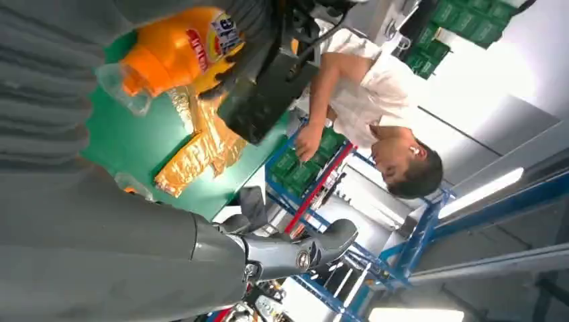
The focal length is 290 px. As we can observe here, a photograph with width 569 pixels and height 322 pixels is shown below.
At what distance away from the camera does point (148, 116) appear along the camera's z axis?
0.43 meters

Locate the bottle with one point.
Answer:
(174, 50)
